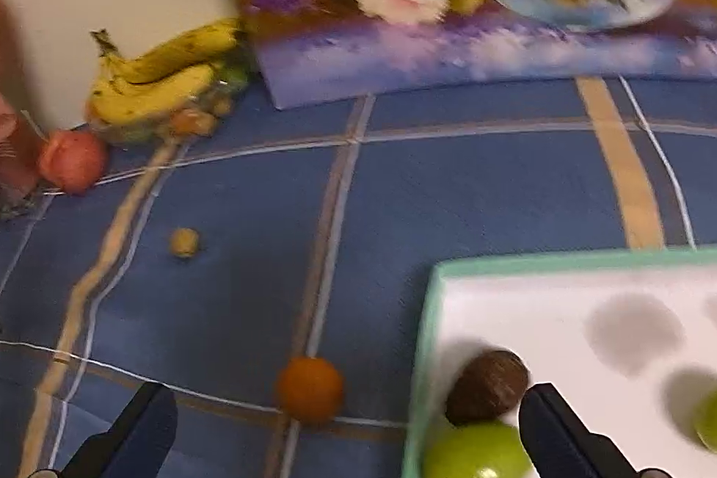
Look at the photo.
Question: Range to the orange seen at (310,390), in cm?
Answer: ~22.4 cm

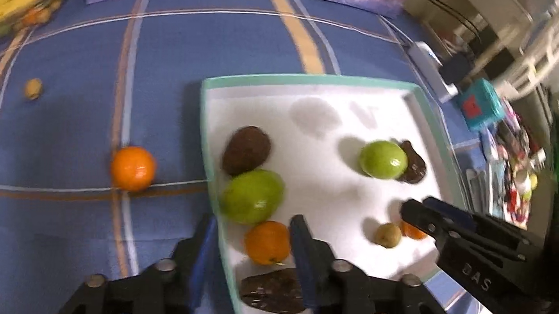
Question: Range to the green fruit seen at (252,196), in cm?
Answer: ~16.3 cm

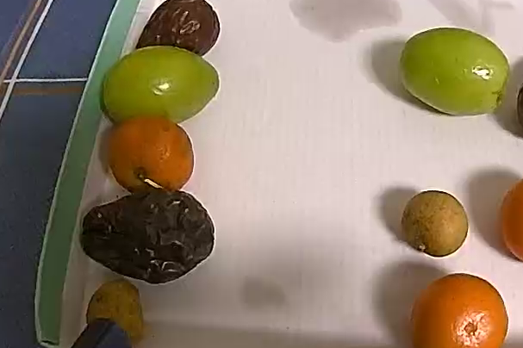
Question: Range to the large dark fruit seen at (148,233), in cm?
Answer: ~18.4 cm

